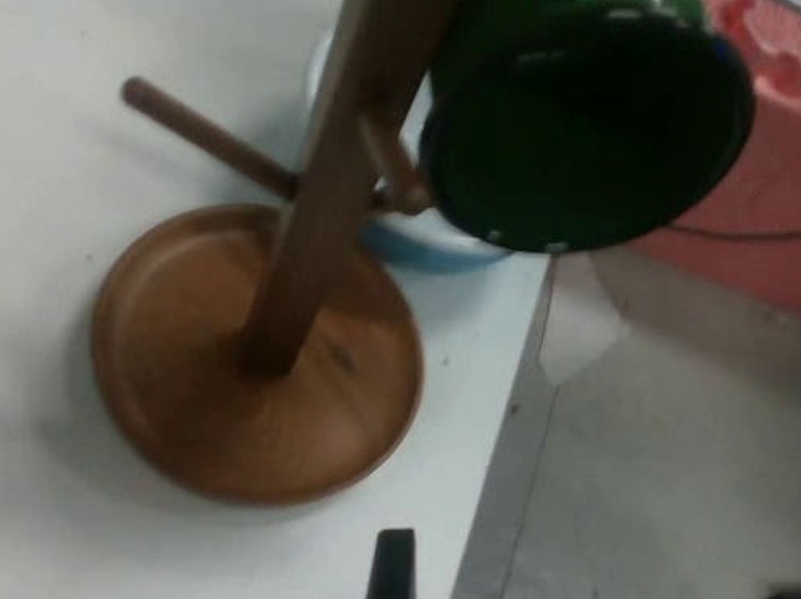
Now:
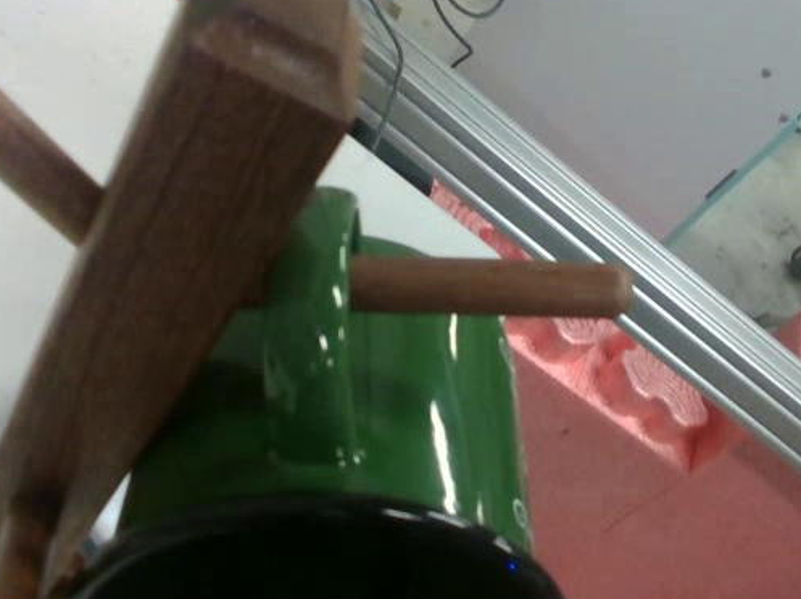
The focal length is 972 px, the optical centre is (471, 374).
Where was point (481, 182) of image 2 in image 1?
out of view
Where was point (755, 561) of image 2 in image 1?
out of view
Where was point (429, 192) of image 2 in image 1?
out of view
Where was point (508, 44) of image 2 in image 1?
out of view
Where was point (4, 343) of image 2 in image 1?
[226, 85]
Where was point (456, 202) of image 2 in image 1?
out of view
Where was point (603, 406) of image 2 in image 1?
hidden
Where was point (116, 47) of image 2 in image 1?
out of view
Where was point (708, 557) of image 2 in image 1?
out of view
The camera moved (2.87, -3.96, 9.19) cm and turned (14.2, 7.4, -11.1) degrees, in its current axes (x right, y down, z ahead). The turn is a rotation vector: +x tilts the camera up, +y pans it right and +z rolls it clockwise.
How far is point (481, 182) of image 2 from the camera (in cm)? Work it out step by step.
In image 1: out of view, so can't triangulate
Depth ≈ 77.5 cm
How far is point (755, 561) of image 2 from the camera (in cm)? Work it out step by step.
In image 1: out of view, so can't triangulate
Depth ≈ 106.8 cm
